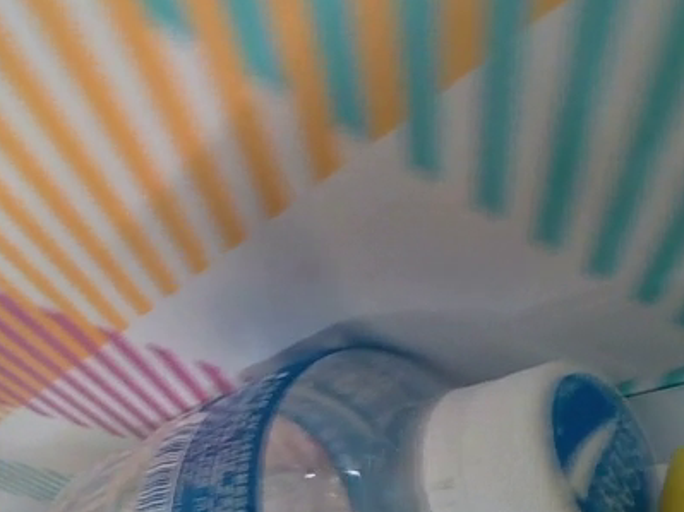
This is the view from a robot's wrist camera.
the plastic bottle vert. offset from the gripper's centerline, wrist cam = Down by 1.3 cm
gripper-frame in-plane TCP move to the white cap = Right by 2.7 cm, then up by 0.7 cm
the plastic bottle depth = 10.8 cm
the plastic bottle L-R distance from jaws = Right by 0.5 cm
